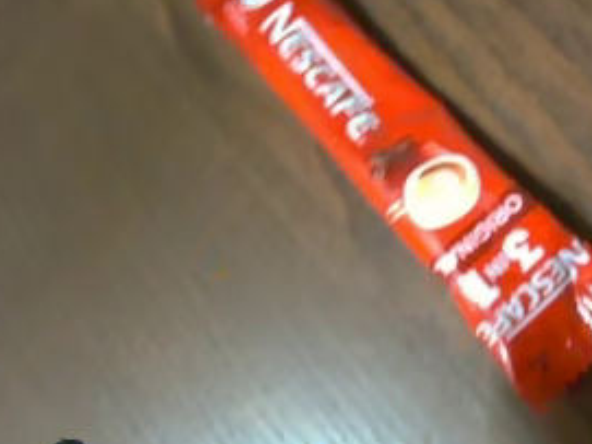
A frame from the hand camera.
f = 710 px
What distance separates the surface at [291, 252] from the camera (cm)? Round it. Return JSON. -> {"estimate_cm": 19}
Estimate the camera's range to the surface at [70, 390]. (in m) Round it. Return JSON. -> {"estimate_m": 0.21}
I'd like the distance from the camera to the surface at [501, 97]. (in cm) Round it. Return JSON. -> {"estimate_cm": 17}
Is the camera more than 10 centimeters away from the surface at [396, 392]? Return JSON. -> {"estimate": true}
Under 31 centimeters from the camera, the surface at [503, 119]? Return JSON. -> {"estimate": true}
